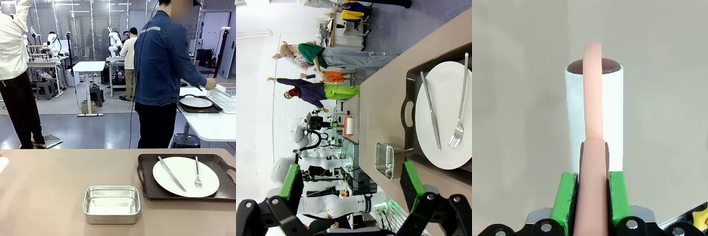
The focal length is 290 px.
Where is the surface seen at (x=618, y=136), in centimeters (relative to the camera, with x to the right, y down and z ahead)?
(2.1, 1.3, 21.4)

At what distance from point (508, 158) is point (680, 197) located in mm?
354

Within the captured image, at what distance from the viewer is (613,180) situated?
13.9 centimetres

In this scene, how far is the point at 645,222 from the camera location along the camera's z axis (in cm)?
11.1

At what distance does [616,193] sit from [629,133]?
10.80 inches

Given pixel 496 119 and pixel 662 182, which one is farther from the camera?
pixel 662 182

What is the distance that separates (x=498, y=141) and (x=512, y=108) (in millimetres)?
41

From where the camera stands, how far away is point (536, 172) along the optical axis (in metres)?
0.35

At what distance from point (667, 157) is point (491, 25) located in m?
0.34

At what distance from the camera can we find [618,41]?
33.7 centimetres

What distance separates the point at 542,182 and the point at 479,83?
15.1 cm

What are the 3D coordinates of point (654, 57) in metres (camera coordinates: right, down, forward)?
(0.085, -0.079, 0.373)

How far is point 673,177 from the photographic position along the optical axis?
49.3 cm

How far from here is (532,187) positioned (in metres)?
0.35

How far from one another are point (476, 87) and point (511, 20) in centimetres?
7.5

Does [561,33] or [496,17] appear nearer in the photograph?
[496,17]

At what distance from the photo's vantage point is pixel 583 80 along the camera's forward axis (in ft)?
0.59

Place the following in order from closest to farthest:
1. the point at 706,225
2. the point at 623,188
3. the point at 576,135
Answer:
the point at 623,188
the point at 576,135
the point at 706,225

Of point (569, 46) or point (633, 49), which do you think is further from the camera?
point (633, 49)

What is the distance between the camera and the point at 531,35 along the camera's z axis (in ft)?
0.93

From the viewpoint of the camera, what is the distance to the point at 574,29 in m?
0.30

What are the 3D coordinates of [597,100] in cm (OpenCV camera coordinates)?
(0.5, -1.0, 17.6)

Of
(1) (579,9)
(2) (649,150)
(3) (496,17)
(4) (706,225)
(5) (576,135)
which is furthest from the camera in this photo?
(4) (706,225)
